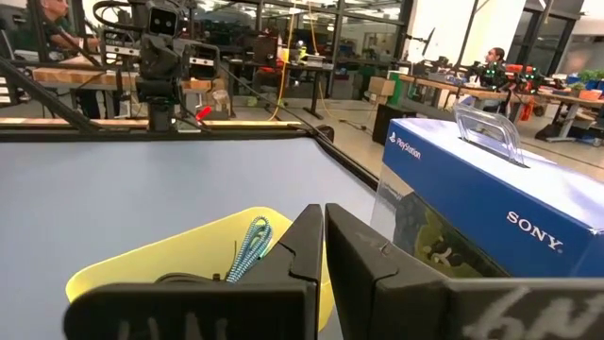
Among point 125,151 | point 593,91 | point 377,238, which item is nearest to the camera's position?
point 377,238

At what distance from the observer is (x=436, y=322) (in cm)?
3.9

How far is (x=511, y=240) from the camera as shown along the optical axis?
15.8 cm

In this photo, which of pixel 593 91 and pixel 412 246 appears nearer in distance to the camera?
pixel 412 246

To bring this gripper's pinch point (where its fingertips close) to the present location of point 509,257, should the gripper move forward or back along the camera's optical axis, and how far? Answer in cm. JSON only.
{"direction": "forward", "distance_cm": 5.0}

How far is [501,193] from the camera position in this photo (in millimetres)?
161

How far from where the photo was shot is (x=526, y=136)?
4.16 m

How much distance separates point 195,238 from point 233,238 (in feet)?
0.13

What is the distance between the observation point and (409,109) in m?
3.56

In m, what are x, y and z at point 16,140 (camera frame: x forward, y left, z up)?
(0.583, 0.548, 0.054)

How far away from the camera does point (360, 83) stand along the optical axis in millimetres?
5437

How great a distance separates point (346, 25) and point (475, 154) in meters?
5.32

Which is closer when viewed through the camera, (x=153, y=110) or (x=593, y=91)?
(x=153, y=110)

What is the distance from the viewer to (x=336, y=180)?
22.65 inches

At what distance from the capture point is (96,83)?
4.744 feet

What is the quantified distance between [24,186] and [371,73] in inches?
219.84

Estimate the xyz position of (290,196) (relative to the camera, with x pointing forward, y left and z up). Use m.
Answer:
(0.497, 0.017, -0.046)

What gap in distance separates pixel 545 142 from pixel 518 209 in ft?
16.63

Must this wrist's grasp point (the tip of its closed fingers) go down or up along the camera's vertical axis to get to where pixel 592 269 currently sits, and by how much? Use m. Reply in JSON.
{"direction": "down", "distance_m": 0.025}

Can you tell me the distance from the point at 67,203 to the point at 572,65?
227.26 inches

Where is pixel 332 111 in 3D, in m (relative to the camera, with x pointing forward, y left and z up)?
(4.838, -0.510, 0.891)

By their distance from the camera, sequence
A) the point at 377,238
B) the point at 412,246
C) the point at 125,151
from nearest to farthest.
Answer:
1. the point at 377,238
2. the point at 412,246
3. the point at 125,151

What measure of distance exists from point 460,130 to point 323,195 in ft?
1.03

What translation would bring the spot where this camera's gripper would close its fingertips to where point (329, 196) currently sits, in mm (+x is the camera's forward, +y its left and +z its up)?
(402, -39, -29)

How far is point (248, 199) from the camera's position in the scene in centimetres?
47.6

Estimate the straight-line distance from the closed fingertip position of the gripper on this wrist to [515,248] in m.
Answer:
0.11

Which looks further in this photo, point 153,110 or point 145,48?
point 153,110
